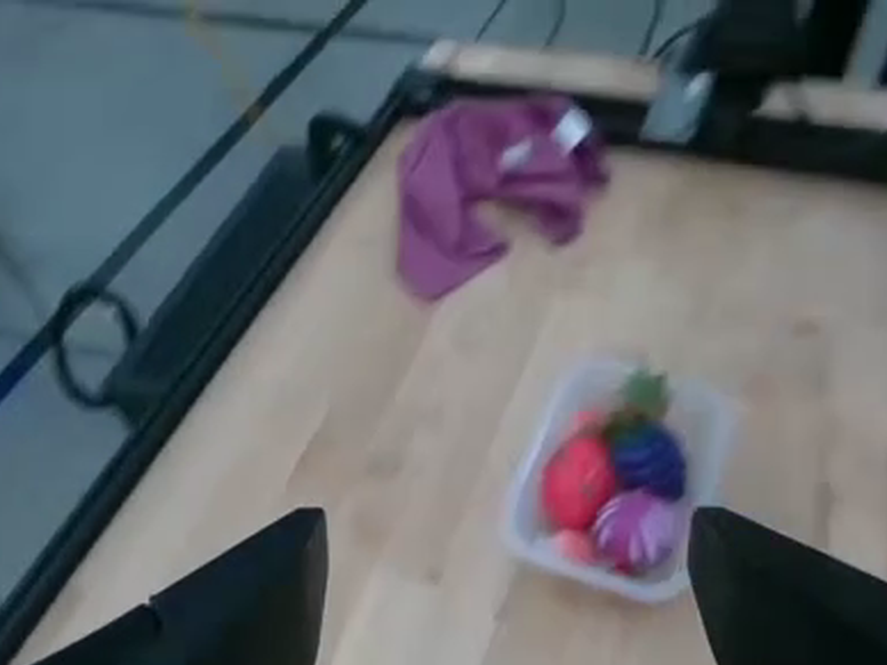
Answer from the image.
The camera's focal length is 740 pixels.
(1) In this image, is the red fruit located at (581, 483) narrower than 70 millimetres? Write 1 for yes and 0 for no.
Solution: 1
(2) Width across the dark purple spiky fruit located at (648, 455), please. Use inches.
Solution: Maybe 1.9 inches.
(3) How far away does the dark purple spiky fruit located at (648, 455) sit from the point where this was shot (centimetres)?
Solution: Approximately 49.3 centimetres.
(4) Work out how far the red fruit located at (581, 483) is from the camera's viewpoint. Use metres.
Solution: Approximately 0.494 metres.
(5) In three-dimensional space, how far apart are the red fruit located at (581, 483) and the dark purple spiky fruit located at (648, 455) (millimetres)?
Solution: Straight line: 48 millimetres.
